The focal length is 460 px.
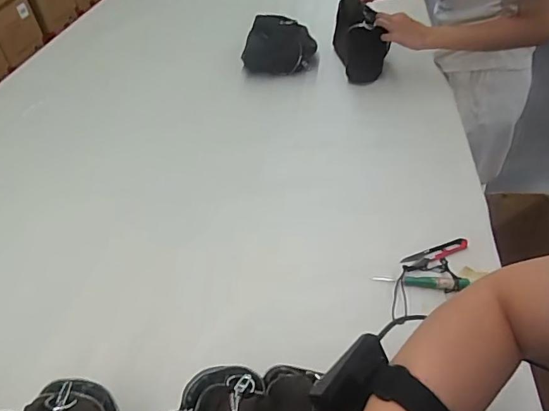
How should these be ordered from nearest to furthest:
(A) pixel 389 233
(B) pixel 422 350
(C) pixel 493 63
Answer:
(B) pixel 422 350, (A) pixel 389 233, (C) pixel 493 63

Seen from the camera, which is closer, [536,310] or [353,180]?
[536,310]

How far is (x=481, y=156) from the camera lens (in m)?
1.255

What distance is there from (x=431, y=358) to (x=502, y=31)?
0.879 m

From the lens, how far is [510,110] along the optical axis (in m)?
1.160

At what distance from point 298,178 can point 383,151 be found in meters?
0.218

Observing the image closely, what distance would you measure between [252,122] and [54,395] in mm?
737

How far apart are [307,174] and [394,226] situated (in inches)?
7.82

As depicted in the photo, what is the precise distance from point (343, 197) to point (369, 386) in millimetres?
553

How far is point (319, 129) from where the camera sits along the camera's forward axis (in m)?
1.035

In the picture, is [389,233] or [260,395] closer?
[260,395]

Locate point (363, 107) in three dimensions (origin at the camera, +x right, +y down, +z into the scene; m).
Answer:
(0.212, -0.233, 1.111)

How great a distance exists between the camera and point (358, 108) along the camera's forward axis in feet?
3.625

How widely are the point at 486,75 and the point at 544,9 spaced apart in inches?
7.01

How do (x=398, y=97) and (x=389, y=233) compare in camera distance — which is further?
(x=398, y=97)

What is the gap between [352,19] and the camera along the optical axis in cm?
110.7

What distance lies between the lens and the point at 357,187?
89.5 cm

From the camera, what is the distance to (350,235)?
31.32 inches

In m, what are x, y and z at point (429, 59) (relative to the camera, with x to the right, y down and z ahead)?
(0.401, -0.378, 1.209)

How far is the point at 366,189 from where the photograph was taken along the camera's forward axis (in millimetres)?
893

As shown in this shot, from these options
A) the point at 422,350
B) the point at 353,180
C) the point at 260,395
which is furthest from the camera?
the point at 353,180

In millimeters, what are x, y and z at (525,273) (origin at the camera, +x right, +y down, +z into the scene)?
(189, 51, 349)

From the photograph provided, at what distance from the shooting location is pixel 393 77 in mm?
1198
